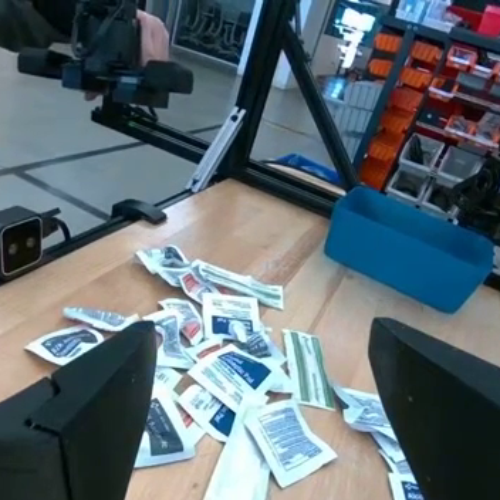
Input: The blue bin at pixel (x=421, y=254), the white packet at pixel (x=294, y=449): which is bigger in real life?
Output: The blue bin
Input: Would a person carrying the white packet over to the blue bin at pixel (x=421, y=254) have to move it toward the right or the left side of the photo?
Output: Right
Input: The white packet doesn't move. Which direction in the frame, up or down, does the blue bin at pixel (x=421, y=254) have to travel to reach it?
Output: Down
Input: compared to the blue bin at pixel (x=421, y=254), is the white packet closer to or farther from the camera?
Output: Closer
